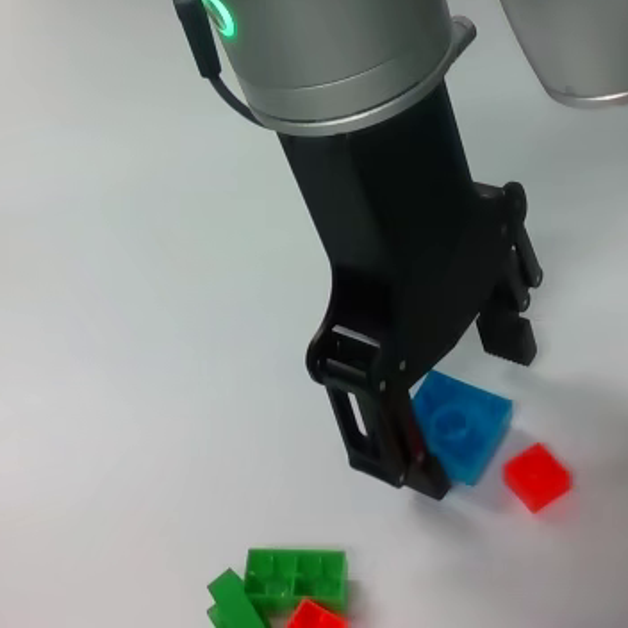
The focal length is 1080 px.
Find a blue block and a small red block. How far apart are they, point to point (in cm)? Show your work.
Blue block: at (459, 427), depth ~ 36.8 cm
Small red block: at (539, 477), depth ~ 35.2 cm
Offset across the image ~ 2.7 cm
Depth offset = 36.8 - 35.2 = 1.6 cm
Straight-line distance = sqrt(offset across the image**2 + depth offset**2) = sqrt(2.7**2 + 1.6**2) = 3.1 cm
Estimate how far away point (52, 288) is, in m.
0.461
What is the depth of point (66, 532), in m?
0.375
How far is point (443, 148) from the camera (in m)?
0.281
